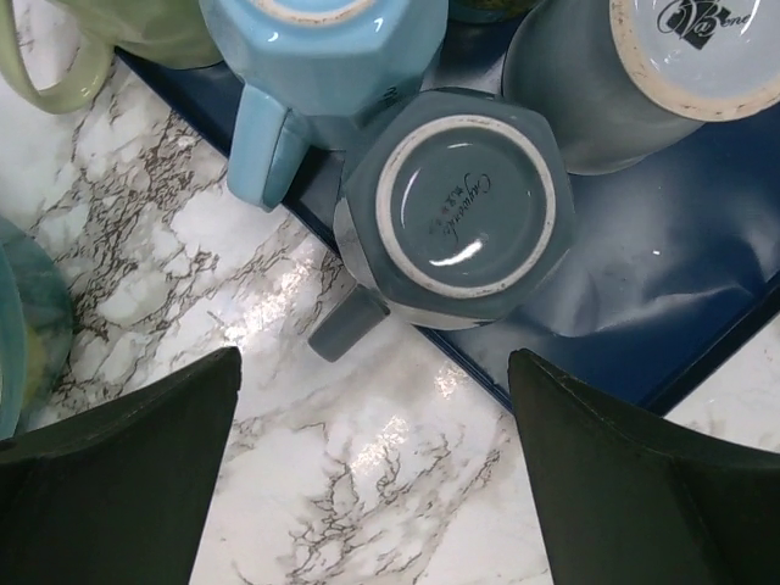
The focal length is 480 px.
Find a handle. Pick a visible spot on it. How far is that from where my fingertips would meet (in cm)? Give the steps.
Where the fingertips would meet: at (372, 358), depth ~ 14.9 cm
Handle: at (358, 313), depth ~ 16.4 cm
Ahead = object depth - fingertip depth = 16.4 - 14.9 = 1.5 cm
Right of the fingertips ~ -0.5 cm
Down from the fingertips ~ -1.3 cm
Straight-line distance = sqrt(ahead**2 + right**2 + down**2) = sqrt(1.5**2 + (-0.5)**2 + (-1.3)**2) = 2.0 cm
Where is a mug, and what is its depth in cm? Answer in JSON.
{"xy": [323, 67], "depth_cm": 12.6}
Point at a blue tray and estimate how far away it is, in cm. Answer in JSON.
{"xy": [664, 285], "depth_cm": 24.0}
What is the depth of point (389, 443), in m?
0.26
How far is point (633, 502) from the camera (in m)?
0.07
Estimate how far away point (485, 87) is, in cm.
22.5
